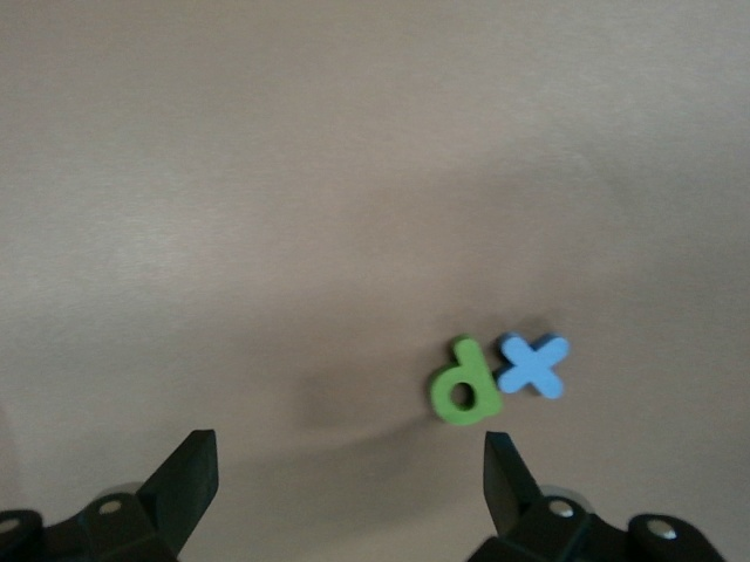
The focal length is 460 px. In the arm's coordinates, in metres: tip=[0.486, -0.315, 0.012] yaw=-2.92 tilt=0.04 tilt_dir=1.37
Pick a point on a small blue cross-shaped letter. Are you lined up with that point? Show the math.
Small blue cross-shaped letter: pixel (532, 362)
Going straight down, the gripper lands at: (354, 433)
Offset right in the image ≈ 0.068 m
Offset up in the image ≈ 0.031 m
Image right, in the arm's axes = (cos(yaw), sin(yaw)) = (cos(-2.92), sin(-2.92)) = (-0.976, -0.220)
Image up, in the arm's axes = (-sin(yaw), cos(yaw)) = (0.220, -0.976)
Move = offset right · image right + offset up · image up = 0.068 · (-0.976, -0.220) + 0.031 · (0.220, -0.976) = (-0.060, -0.045) m
Goal = tip + move = (0.486, -0.315) + (-0.060, -0.045) = (0.426, -0.360) m
Length of the move = √((-0.060)² + (-0.045)²) = 0.075 m
Lined up (within 0.02 m)? 0.075 ≥ 0.02, so no
